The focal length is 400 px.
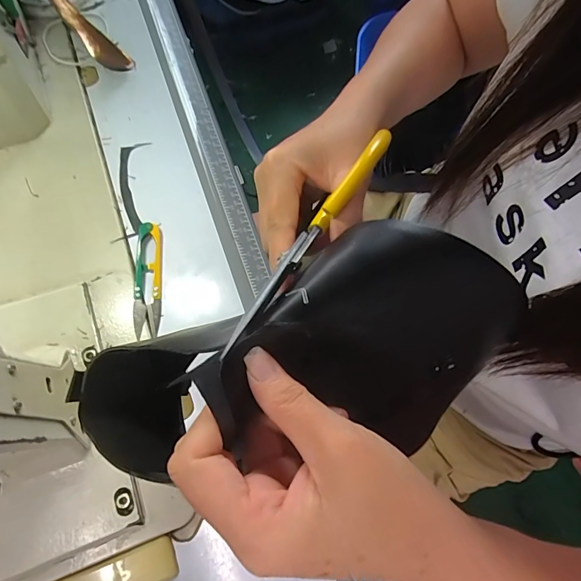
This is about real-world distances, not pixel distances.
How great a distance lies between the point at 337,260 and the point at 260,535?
4.63 inches

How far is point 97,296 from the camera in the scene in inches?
13.51

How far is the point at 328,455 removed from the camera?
14.6cm

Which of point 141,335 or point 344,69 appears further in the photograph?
point 344,69

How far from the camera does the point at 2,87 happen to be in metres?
0.324

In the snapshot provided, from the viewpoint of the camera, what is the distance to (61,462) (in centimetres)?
29.3

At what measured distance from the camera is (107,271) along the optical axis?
0.353 m

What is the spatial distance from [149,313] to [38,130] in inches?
8.32

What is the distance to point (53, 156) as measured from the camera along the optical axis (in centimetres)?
38.0

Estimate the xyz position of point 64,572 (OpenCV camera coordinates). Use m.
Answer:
(-0.161, 0.201, 0.285)

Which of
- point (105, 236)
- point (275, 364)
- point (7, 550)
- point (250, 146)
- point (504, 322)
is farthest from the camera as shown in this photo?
point (250, 146)

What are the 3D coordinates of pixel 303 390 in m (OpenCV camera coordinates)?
(0.005, 0.041, 0.165)

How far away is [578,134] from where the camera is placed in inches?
8.81

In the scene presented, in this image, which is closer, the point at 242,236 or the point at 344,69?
the point at 242,236

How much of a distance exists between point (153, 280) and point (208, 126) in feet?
0.582

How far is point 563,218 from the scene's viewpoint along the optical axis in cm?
23.4

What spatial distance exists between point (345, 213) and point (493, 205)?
13.0cm

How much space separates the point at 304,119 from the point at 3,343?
1.175 meters

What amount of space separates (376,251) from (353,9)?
1.331 m

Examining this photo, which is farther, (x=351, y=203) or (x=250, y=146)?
(x=250, y=146)

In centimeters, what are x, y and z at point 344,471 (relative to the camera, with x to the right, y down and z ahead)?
(2.0, 6.6, 14.5)

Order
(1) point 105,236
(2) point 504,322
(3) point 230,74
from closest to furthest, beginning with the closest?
(2) point 504,322 < (1) point 105,236 < (3) point 230,74

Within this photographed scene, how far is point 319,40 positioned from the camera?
127.9 cm
